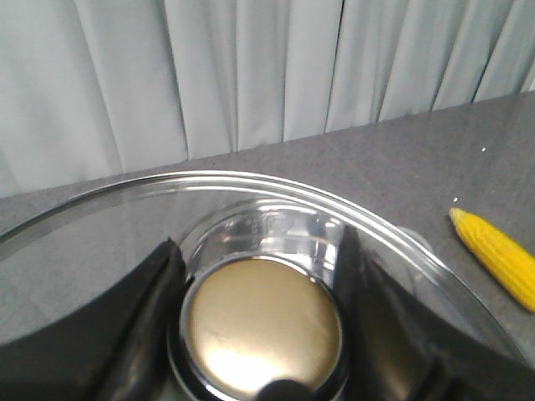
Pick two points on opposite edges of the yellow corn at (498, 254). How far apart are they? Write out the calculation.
Real size ≈ 4.8 cm
Edge pixels: (486, 266), (513, 241)
Apparent size = √((513 - 486)² + (266 - 241)²) = 37 px
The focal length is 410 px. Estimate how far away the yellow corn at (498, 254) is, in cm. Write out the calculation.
Depth = focal length · real size / apparent size = 410 · 4.8 / 37 = 53.2 cm
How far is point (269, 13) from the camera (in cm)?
64.0
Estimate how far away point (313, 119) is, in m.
0.804
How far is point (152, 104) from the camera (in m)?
0.655
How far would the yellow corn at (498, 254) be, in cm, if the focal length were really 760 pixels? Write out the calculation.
Depth = focal length · real size / apparent size = 760 · 4.8 / 37 = 98.6 cm
